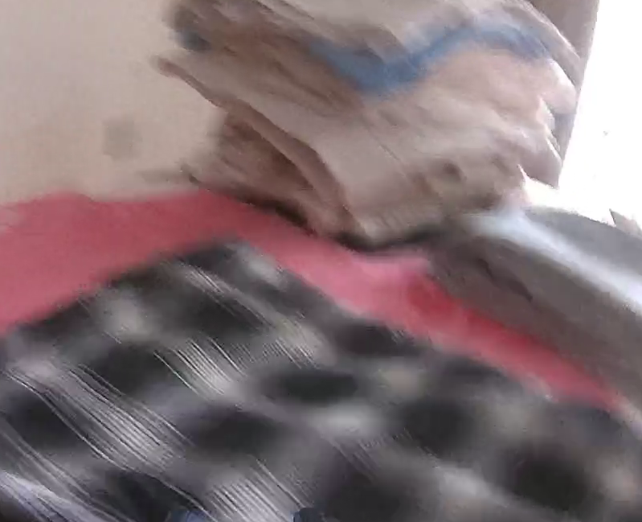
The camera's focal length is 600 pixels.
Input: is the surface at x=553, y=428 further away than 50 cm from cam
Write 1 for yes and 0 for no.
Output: 0
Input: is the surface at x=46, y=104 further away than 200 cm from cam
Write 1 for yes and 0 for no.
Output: 0
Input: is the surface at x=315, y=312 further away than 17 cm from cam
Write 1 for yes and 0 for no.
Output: 1
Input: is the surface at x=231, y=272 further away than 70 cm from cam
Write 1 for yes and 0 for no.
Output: 0
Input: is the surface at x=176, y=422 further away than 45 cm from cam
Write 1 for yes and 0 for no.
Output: 0
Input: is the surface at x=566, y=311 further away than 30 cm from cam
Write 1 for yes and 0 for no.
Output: 1
